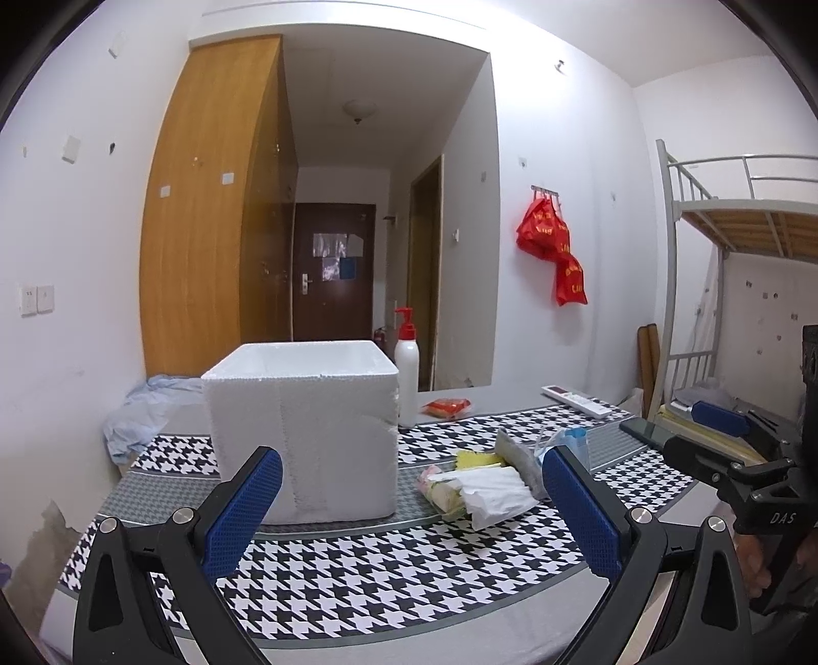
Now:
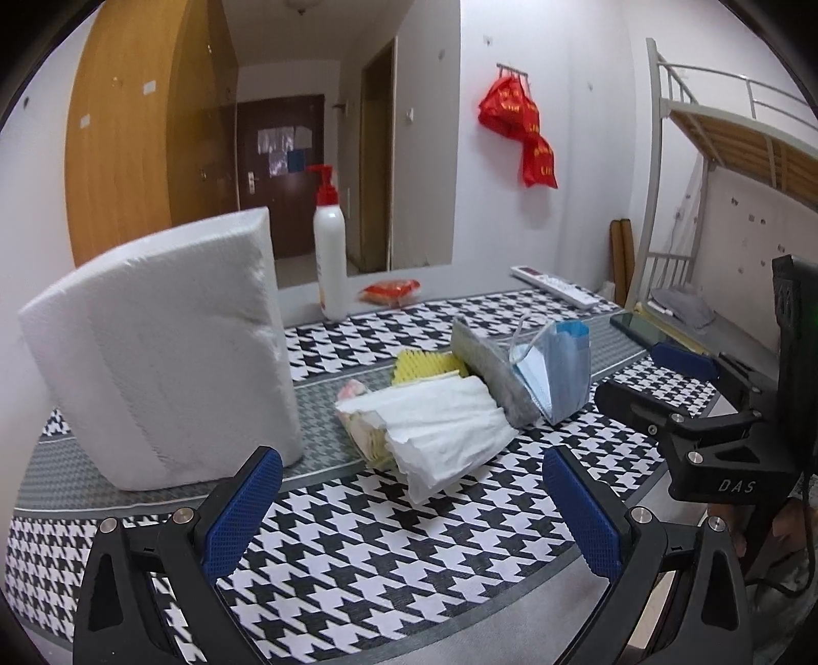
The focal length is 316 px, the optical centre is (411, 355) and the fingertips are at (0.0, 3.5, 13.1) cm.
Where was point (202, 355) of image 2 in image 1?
[353, 438]
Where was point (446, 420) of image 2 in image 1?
[494, 488]
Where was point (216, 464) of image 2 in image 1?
[335, 510]
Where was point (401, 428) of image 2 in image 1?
[469, 487]
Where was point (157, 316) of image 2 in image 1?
[329, 411]
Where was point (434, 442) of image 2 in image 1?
[488, 495]
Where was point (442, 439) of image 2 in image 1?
[492, 494]
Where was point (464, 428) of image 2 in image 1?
[504, 492]
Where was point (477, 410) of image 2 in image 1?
[512, 485]
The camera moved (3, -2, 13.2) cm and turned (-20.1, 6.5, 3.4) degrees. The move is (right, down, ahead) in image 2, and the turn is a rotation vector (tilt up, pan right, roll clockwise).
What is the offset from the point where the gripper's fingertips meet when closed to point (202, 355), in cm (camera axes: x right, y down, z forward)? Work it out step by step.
Same point in image 1: (353, 438)
Lens distortion: too large to triangulate
Depth ≈ 13.9 cm
Right of the camera ≈ -10.9 cm
Down from the camera ≈ 0.0 cm
From the fingertips = (right, down, depth) - fingertips = (-10.9, 0.0, 13.9) - (0.0, 3.5, 13.1) = (-10.9, -3.5, 0.8) cm
Between the fingers? no
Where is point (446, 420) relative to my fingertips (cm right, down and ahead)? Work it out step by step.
Same point in image 1: (494, 488)
Lens distortion: too large to triangulate
Depth ≈ 18.7 cm
Right of the camera = (x - centre x) × depth / focal length = (446 - 411) × 18.7 / 316 = 2.1 cm
Down from the camera = (y - centre y) × depth / focal length = (420 - 355) × 18.7 / 316 = 3.8 cm
From the fingertips = (right, down, depth) - fingertips = (2.1, 3.8, 18.7) - (0.0, 3.5, 13.1) = (2.1, 0.3, 5.6) cm
Between the fingers? no
